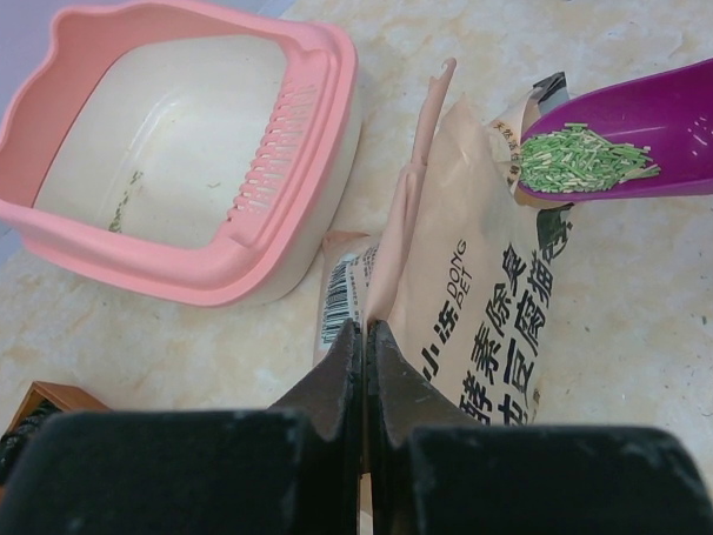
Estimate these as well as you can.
The camera sees the magenta scoop at (682, 121) at a depth of twenty-two centimetres.
The distance from the camera to the beige printed paper bag at (477, 309) is nineteen centimetres.
The spot at (559, 240) appears at a camera distance of twenty-seven centimetres.
Measured point to point, the spot at (490, 228) and the magenta scoop at (682, 121) are twelve centimetres apart.
